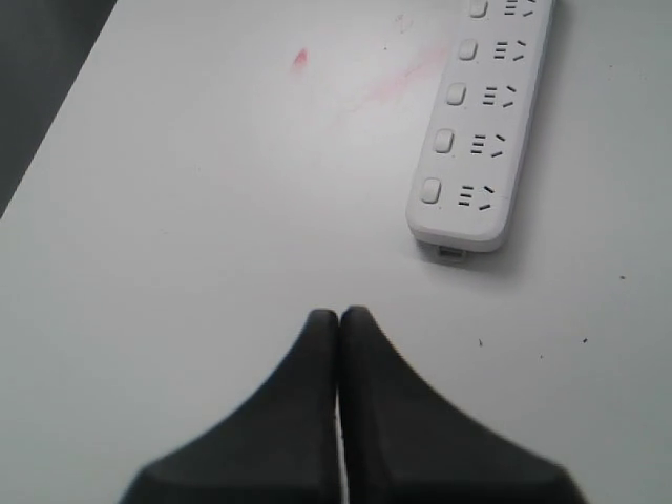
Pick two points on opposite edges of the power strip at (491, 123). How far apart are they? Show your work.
Physical size ≈ 7.2 cm
Endpoints: (433, 110), (527, 132)
Size in pixels = √((527 - 433)² + (132 - 110)²) = 97 px
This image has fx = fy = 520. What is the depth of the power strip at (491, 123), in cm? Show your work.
Depth = focal length × physical size / size in pixels = 520 × 7.2 / 97 = 38.6 cm
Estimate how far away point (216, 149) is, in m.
0.51
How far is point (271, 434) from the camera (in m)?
0.07
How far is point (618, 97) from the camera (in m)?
0.39
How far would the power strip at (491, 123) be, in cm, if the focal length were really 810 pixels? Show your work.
Depth = focal length × physical size / size in pixels = 810 × 7.2 / 97 = 60.1 cm
